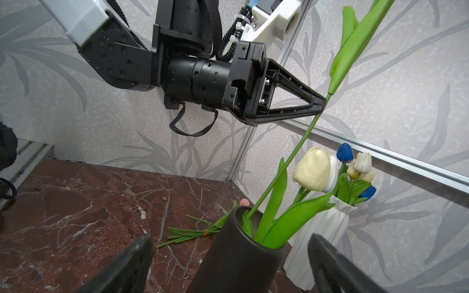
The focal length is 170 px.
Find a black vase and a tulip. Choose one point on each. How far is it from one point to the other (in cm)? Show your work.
Black vase: pixel (238, 267), depth ≈ 17.1 cm
Tulip: pixel (362, 165), depth ≈ 36.5 cm
Offset in the image plane ≈ 29.8 cm
Depth offset = 36.5 − 17.1 = 19.4 cm
Distance = √(offset in the image plane² + depth offset²) = √(29.8² + 19.4²) = 35.6 cm
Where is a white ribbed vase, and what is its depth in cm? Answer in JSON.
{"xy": [328, 224], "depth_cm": 39.9}
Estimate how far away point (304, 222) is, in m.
0.17
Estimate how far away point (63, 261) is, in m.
0.27
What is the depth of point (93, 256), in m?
0.29
